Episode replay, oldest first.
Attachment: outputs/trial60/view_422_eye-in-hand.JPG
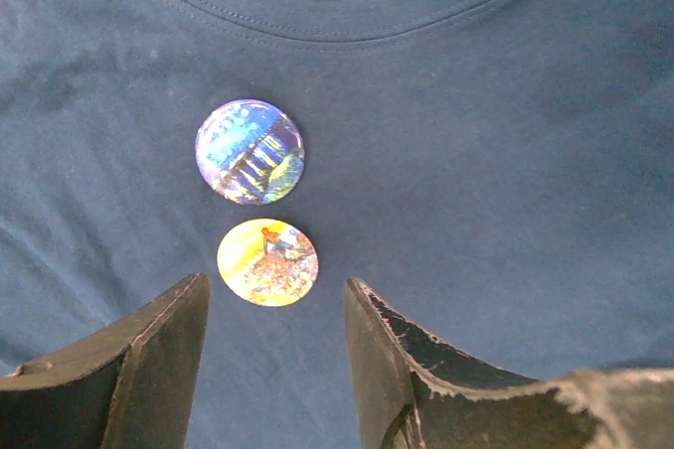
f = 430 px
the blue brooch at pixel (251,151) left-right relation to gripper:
left
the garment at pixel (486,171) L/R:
right
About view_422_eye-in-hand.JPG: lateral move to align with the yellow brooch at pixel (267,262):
left 5mm
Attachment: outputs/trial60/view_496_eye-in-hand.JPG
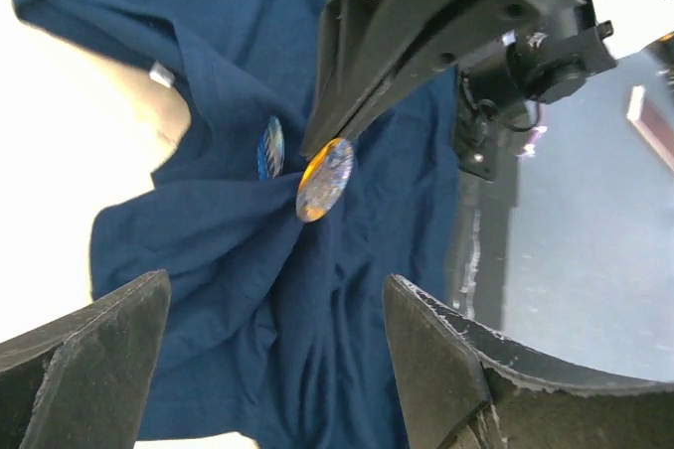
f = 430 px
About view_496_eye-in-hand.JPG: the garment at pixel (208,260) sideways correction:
left 48mm
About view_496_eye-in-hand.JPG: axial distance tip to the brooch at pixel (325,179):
70mm
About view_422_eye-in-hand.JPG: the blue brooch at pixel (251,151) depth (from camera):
172mm
